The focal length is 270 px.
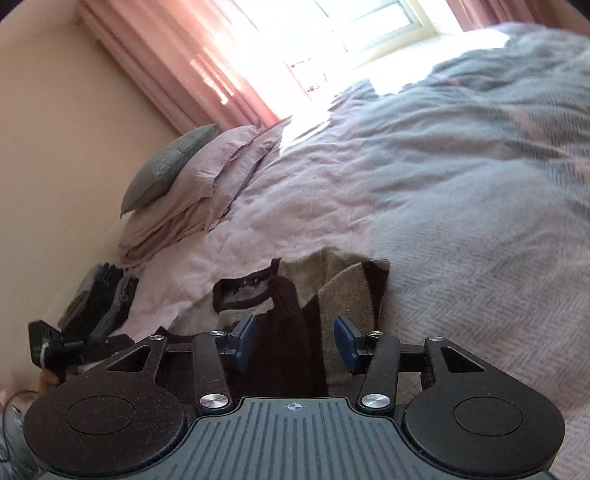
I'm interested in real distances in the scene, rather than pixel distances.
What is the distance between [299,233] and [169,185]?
0.644m

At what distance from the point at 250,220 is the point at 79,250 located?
1195 mm

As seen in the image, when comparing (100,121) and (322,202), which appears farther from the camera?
(100,121)

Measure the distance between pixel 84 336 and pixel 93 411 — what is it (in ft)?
3.289

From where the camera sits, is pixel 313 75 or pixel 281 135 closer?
pixel 281 135

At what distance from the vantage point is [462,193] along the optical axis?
23.2 centimetres

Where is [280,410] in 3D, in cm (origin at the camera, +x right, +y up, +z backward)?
(-0.3, -3.5, -5.4)

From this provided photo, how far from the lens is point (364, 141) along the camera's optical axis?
0.508 m

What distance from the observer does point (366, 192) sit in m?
0.372

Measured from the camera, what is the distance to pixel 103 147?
1.392 m

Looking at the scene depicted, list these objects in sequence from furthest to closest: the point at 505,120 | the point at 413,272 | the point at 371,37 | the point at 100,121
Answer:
the point at 371,37 → the point at 100,121 → the point at 505,120 → the point at 413,272

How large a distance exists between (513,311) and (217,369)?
0.171 meters

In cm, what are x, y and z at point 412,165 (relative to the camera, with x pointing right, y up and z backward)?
(16.8, 12.0, -34.5)

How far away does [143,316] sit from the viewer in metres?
0.650

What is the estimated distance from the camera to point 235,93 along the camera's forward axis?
154.2 centimetres

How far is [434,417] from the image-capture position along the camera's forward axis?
1.82 inches

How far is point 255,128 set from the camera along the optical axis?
39.41 inches
